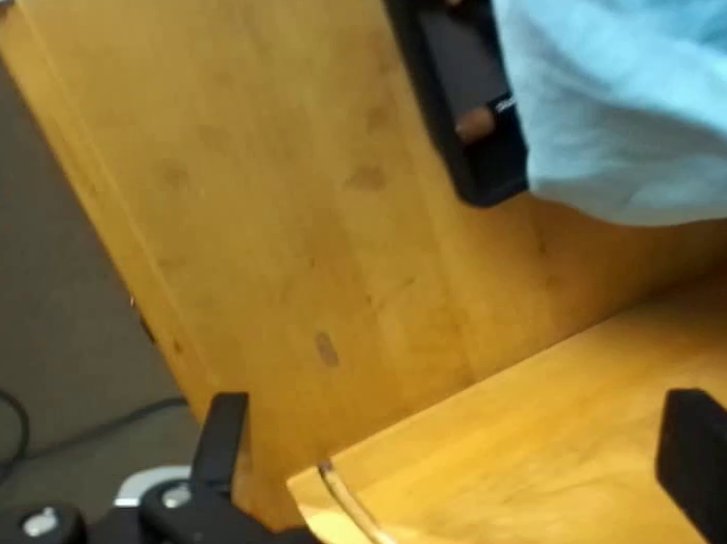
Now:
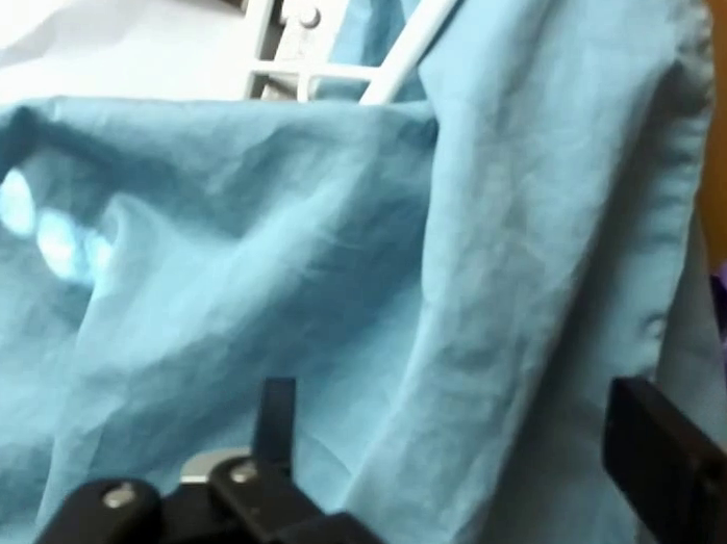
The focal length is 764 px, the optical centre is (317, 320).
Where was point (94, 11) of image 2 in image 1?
out of view
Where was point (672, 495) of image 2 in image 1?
on the gripper
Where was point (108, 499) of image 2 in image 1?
on the gripper
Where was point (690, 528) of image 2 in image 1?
on the gripper
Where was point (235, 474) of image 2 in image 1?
on the gripper
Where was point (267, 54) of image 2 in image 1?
out of view
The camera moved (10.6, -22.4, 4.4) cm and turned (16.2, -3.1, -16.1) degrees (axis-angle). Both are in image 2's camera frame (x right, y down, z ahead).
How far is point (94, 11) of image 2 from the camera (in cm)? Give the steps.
Match in image 1: out of view, so can't triangulate
Depth by eye ≈ 22.2 cm
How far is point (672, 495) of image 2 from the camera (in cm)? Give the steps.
Match in image 1: it moves with the camera, so can't triangulate
Depth by eye ≈ 13.5 cm
